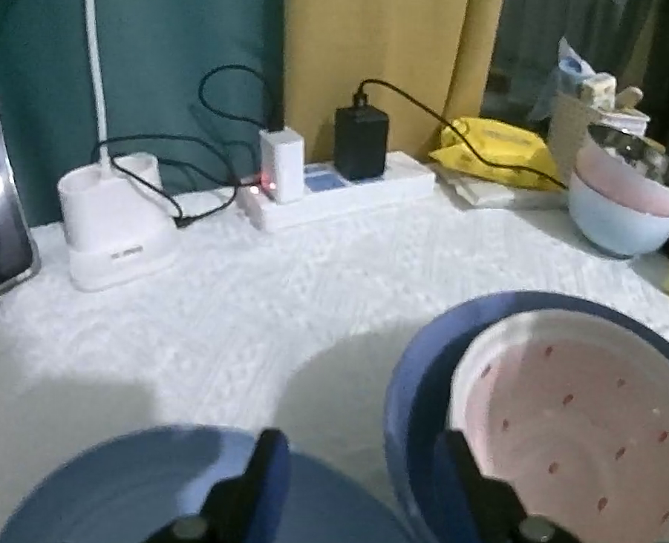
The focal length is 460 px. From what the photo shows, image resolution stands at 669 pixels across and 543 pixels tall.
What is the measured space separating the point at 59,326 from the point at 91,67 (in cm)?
20.6

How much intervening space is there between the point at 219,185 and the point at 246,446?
1.106 feet

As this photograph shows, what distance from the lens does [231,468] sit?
0.596 ft

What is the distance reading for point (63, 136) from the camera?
1.192ft

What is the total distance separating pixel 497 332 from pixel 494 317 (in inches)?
0.96

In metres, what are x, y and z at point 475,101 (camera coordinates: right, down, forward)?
(0.159, -0.200, 0.485)

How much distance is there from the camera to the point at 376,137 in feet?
1.361

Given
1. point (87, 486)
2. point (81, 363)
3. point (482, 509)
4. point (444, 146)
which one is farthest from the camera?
point (444, 146)

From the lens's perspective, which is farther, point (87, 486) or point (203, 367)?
point (203, 367)

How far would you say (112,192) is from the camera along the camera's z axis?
1.127 ft

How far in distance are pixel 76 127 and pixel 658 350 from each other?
0.471m

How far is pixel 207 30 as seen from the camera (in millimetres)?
371

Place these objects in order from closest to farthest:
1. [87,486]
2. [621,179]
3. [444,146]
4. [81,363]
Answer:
[87,486]
[81,363]
[621,179]
[444,146]

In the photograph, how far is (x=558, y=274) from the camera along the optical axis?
1.205 feet

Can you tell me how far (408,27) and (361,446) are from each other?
1.248ft

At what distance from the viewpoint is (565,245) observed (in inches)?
16.02

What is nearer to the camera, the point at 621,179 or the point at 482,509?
the point at 482,509

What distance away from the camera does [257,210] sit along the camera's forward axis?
1.334 feet

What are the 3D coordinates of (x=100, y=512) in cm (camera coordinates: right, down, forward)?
(-10.8, 10.5, 16.6)

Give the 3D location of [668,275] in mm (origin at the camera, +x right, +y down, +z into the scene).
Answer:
(307, -6, 340)

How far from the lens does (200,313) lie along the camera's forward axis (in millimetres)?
315

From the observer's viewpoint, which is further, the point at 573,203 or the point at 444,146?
the point at 444,146

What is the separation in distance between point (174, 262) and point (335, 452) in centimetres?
21.7
